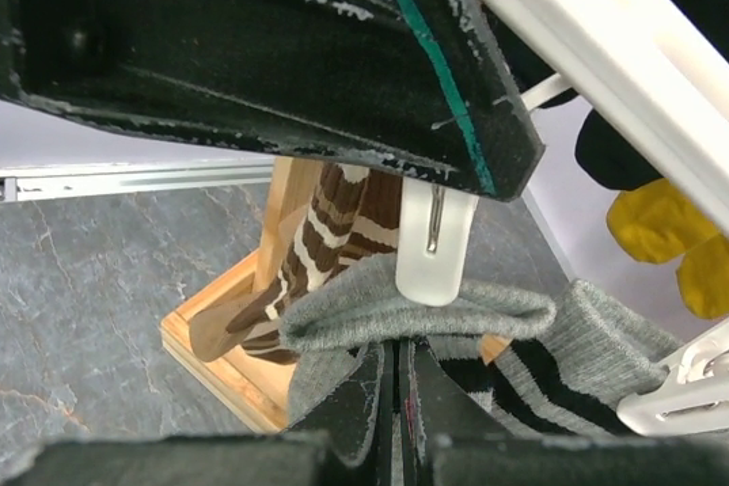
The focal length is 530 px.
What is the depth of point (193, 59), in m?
0.08
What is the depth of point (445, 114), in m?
0.08
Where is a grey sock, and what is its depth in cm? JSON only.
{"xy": [421, 314], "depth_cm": 12.7}
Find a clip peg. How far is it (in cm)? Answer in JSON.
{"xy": [435, 259], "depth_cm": 11.4}
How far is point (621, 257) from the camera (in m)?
0.67
